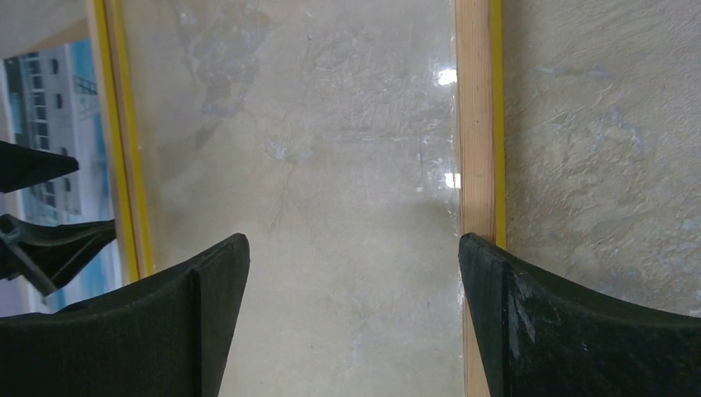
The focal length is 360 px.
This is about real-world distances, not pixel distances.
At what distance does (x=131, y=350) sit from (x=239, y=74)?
20.8 centimetres

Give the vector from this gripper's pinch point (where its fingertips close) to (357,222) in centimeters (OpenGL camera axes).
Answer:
(0.2, 0.5, -5.5)

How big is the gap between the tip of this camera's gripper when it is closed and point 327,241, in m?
0.071

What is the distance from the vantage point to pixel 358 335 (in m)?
0.215

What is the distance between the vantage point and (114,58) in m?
0.308

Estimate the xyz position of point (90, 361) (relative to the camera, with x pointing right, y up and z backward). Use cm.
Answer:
(-4.6, -2.7, -6.1)

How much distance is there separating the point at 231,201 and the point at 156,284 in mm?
178

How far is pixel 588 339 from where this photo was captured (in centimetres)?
6.6

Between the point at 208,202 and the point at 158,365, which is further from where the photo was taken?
the point at 208,202

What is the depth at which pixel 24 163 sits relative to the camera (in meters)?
0.317

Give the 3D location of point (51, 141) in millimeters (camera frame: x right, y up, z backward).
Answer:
(-365, 75, -424)

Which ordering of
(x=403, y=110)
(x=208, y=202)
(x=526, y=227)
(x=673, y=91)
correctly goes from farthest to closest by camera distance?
(x=208, y=202), (x=403, y=110), (x=526, y=227), (x=673, y=91)

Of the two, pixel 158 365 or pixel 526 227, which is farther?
pixel 526 227

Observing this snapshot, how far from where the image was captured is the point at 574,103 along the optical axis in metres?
0.141

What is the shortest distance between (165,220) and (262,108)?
0.508ft

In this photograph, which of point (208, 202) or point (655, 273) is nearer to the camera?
point (655, 273)

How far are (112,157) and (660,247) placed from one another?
14.94 inches

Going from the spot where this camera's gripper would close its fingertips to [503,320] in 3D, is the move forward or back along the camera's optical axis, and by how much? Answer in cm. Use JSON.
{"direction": "back", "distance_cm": 4.6}

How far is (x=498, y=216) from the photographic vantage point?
0.151m

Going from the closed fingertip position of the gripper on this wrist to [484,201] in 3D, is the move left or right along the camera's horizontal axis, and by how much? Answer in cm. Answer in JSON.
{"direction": "right", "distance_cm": 5.4}

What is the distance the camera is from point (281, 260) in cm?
24.2

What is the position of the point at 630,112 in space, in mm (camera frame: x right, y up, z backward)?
(101, 34, -132)

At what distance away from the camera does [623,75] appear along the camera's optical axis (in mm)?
131

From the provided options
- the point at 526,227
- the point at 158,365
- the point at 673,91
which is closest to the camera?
the point at 158,365

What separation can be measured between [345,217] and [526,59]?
0.391ft

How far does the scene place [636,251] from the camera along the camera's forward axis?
136 millimetres
